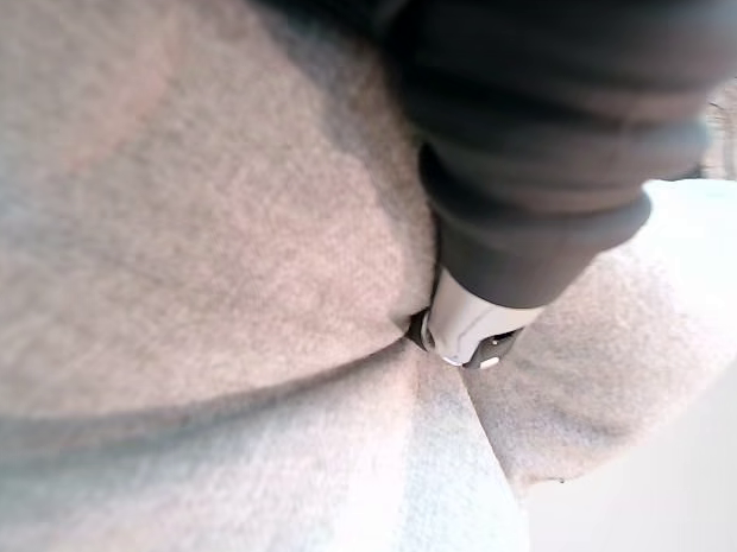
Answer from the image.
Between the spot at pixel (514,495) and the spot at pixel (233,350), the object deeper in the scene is the spot at pixel (514,495).
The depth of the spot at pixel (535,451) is 11 centimetres.
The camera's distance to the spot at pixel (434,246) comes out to 7 centimetres.
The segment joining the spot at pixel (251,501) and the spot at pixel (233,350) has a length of 2 centimetres.
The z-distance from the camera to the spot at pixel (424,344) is 9 centimetres.
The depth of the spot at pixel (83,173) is 4 centimetres.
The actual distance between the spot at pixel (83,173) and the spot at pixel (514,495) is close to 13 centimetres.
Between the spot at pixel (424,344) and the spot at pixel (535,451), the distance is 6 centimetres.
